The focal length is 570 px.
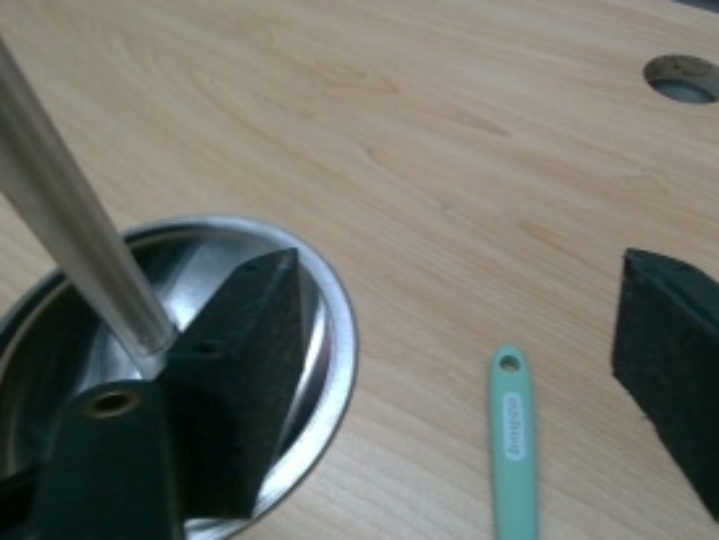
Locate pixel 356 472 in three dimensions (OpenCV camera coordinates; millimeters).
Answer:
(0, 68, 195)

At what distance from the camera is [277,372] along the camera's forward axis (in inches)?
3.39

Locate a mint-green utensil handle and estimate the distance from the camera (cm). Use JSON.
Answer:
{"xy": [512, 443], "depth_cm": 18.8}

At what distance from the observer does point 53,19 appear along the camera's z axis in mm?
407

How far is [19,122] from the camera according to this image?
0.453ft

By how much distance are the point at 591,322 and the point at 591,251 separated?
3.7 centimetres

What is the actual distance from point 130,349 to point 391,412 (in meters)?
0.09

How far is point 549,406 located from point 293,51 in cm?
26.8

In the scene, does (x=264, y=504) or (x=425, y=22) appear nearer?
(x=264, y=504)

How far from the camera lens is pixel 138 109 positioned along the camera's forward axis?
33.5 centimetres

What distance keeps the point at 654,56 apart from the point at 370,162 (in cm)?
19.2

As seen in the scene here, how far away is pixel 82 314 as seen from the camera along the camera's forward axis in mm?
245

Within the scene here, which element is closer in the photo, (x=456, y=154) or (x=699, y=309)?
(x=699, y=309)

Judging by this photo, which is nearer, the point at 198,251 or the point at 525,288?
the point at 525,288

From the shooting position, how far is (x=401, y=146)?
29.5 centimetres

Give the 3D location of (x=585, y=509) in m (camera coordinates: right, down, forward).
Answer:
(0.073, 0.077, 0.179)

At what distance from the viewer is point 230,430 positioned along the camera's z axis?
0.07 meters

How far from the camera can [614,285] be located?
229mm
